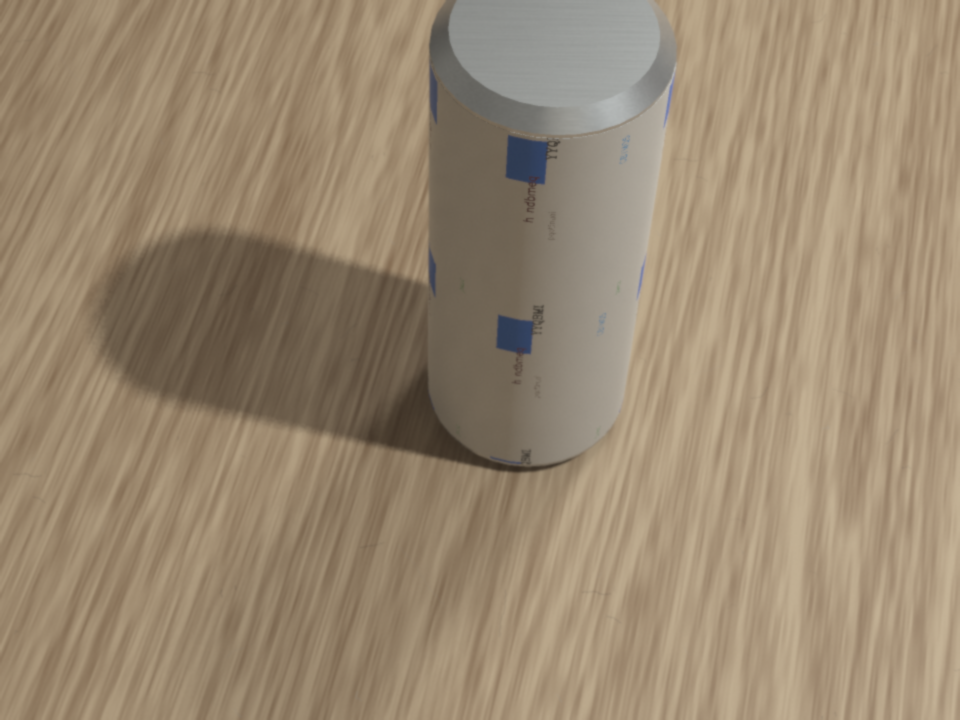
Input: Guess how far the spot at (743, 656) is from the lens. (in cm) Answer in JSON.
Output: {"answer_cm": 44.4}
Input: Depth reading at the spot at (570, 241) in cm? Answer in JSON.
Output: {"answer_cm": 39.6}
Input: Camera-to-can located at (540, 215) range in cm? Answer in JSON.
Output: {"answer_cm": 38.9}
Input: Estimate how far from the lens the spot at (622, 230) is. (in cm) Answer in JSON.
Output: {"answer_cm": 40.2}
